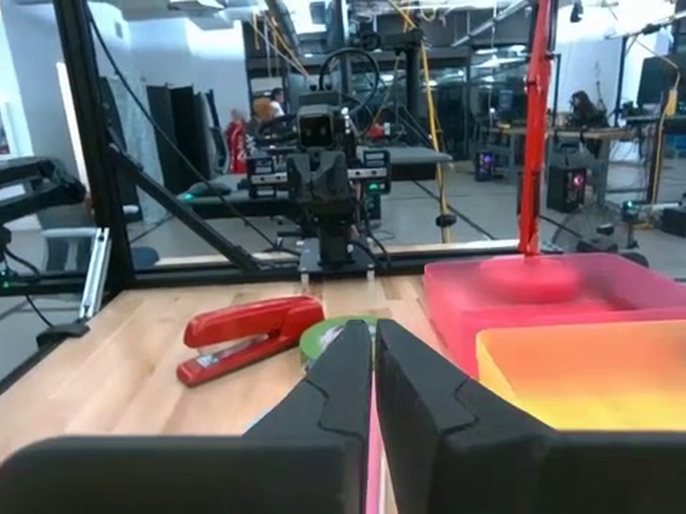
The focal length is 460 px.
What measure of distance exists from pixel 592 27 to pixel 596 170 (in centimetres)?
157.2

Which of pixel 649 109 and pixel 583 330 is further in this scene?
pixel 649 109

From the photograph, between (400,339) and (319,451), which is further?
(400,339)

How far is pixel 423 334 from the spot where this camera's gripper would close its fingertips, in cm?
46.2

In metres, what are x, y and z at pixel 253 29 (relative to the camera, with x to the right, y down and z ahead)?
(-0.994, -2.523, 5.085)

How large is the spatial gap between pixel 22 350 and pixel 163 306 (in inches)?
7.35

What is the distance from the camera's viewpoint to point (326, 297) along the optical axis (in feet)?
2.26

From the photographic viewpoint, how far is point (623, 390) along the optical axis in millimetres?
422

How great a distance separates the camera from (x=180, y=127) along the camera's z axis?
5389 mm

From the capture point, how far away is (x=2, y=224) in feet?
2.52

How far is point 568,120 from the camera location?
504.8 cm

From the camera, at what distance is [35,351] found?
55.4cm

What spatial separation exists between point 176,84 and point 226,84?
58.5 cm

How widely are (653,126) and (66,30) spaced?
14.543ft

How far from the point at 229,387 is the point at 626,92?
569.6 centimetres

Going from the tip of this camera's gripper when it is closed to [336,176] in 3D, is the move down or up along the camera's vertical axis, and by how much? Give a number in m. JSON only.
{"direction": "up", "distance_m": 0.117}

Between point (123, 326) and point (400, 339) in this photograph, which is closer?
point (400, 339)

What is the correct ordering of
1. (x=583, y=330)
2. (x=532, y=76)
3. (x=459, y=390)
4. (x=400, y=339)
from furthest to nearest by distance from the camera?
(x=532, y=76) > (x=583, y=330) > (x=400, y=339) > (x=459, y=390)

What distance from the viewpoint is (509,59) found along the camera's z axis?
5551 mm

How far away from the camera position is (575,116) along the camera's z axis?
4.98 m

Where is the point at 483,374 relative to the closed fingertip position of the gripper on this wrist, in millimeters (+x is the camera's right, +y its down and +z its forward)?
(110, 79, 277)

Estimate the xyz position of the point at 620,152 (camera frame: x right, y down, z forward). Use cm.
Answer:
(311.5, -117.8, 526.1)

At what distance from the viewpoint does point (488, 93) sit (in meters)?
5.78

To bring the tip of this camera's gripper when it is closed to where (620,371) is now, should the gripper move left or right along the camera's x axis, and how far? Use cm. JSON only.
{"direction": "right", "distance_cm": 24.4}

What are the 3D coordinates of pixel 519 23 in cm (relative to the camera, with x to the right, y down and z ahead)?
(201.4, -267.3, 533.8)

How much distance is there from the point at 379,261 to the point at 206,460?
0.75 metres

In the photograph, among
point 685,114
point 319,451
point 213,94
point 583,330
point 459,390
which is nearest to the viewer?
point 319,451
